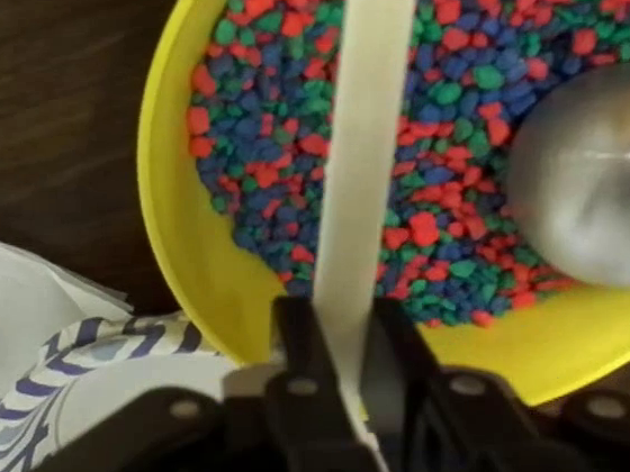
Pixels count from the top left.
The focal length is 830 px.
What depth does the camera see the point at (488, 66) at? Report lengths in centimetres.
Answer:
25.2
Is the gap between the camera and the yellow bowl at (584, 350) smaller than 16 cm? (Y/N)
Answer:
N.
Camera-to-point at (135, 44) range? Report lengths in centimetres.
Answer:
26.2
Give me the depth of the spoon at (365, 137). Report lengths in centimetres.
Answer:
14.8
Which is at a greater distance from the camera, the point at (333, 16) or the point at (97, 237)?
Answer:
point at (97, 237)
